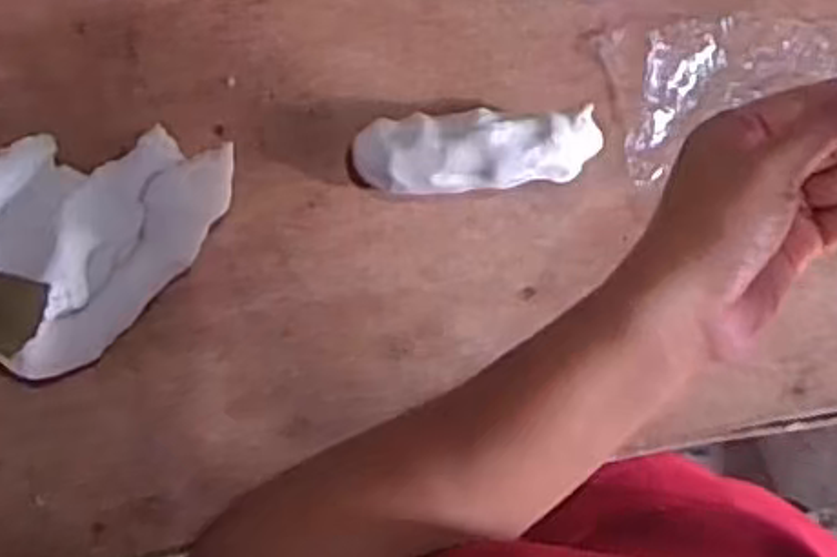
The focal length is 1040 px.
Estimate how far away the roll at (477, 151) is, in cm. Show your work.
Opposite edges: (350, 160), (604, 140)
True size ≈ 13.6 cm
Size in pixels = √((604 - 350)² + (160 - 140)²) = 255 px
Distance = focal length × true size / size in pixels = 1040 × 13.6 / 255 = 55.5 cm
